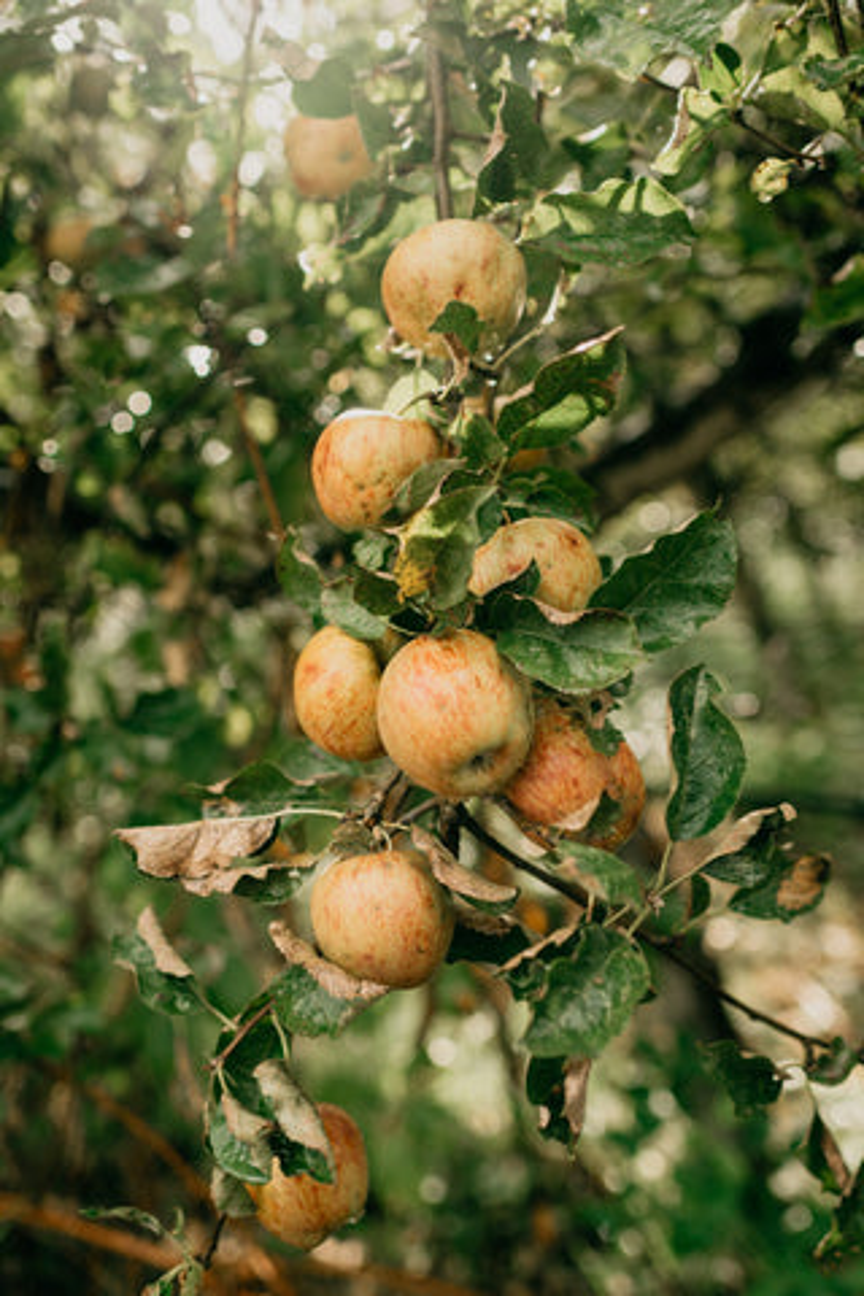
1. What is the distance between the camera and the twig located at 643,935? Roughly is fine.
Approx. 21 inches
2. what is distance of the apple located at 454,714 to the camera
Roughly is fine.
Approx. 18 inches
3. For this image, is the apple cluster located at 427,670 less than 10 inches away from the camera? Reply YES or NO.
NO
